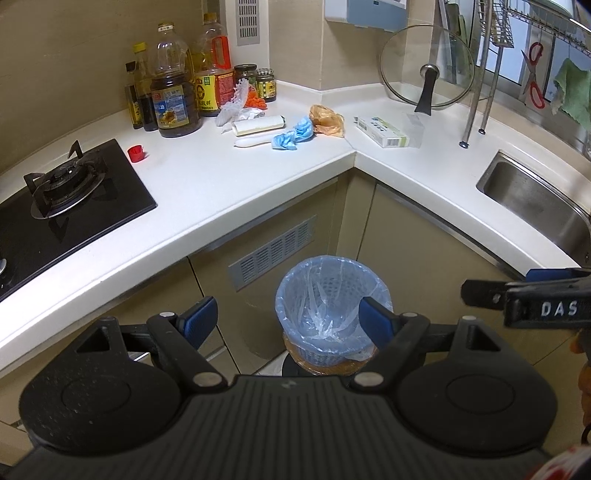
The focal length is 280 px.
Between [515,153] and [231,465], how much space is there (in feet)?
3.325

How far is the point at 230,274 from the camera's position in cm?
50.9

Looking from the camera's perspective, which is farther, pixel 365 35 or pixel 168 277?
pixel 365 35

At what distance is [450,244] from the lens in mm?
470

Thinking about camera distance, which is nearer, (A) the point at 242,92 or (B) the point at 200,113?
(A) the point at 242,92

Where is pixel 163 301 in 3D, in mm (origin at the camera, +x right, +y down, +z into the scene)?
(-210, 113, 418)

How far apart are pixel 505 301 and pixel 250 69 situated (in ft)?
2.549

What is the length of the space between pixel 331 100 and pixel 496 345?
762 millimetres

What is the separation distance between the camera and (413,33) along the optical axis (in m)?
0.740

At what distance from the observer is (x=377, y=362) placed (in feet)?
0.220

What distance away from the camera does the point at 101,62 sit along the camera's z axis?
528mm

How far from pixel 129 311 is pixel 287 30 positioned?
2.610ft

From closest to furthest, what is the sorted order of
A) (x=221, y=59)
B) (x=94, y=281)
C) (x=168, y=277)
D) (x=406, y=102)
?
(x=94, y=281)
(x=168, y=277)
(x=221, y=59)
(x=406, y=102)

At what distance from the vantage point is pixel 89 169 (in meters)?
0.460

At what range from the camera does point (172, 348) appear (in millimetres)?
73

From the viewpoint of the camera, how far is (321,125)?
57.8cm

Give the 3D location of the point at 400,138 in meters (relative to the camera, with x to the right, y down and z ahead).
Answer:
(0.245, -0.210, 0.544)

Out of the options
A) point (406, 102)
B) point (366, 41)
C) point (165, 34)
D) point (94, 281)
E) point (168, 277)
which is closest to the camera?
point (94, 281)

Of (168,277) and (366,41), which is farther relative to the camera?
(366,41)

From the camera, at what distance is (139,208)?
392 millimetres

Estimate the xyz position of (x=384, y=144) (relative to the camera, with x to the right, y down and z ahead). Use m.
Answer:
(0.207, -0.192, 0.546)

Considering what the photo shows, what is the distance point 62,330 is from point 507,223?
2.461 feet

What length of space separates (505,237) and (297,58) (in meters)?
0.682
